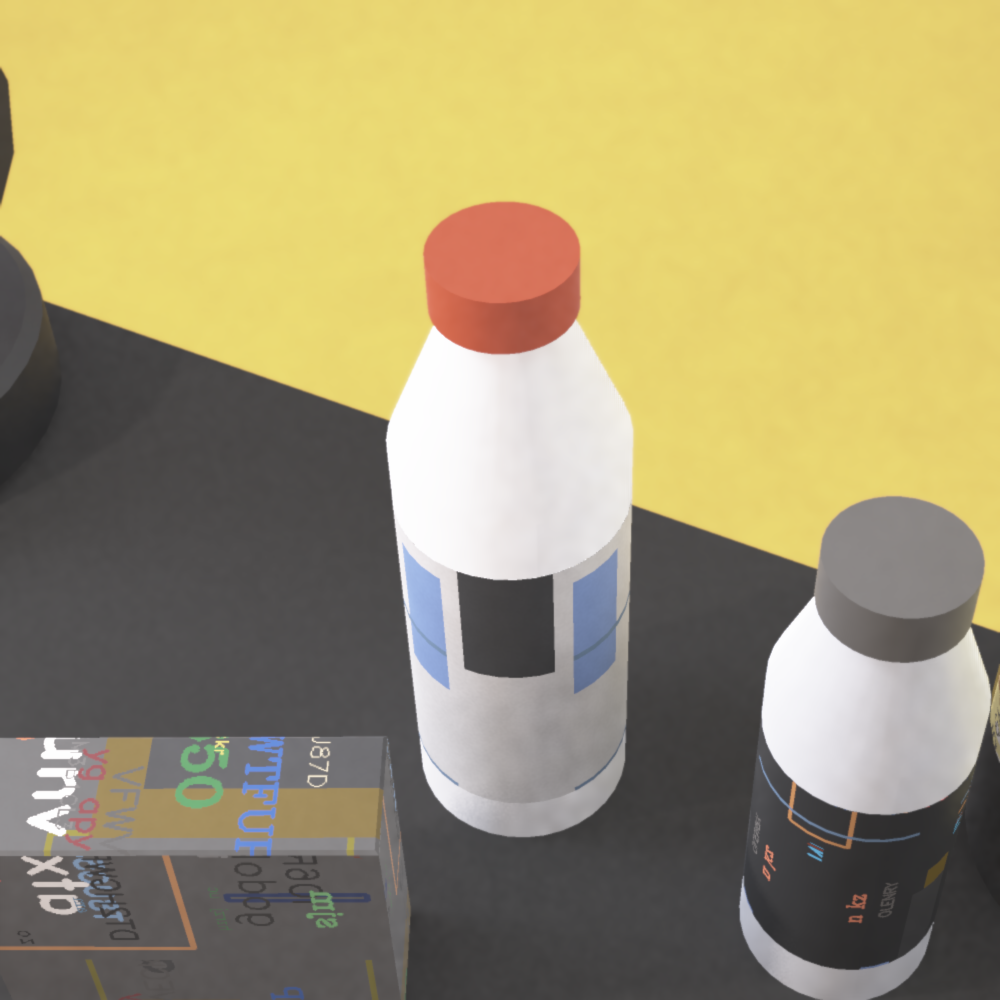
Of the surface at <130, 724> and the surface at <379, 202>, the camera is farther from the surface at <379, 202>.
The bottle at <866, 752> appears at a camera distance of 36 centimeters.
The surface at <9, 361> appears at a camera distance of 53 centimeters.
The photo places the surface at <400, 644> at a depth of 50 centimeters.
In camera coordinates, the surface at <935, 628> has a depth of 34 centimeters.
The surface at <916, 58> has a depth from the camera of 196 centimeters.
